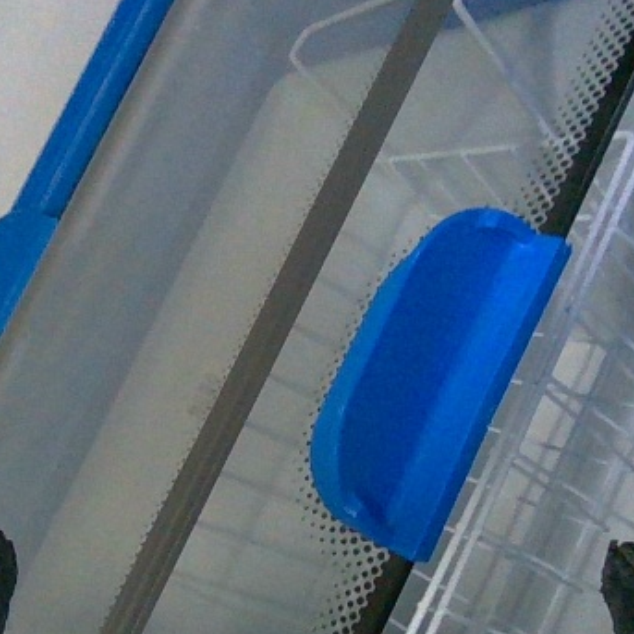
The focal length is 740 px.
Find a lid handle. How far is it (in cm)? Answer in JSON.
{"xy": [437, 381], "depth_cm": 17.0}
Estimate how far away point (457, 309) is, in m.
0.171
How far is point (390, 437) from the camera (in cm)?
16.6
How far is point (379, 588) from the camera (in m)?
0.167
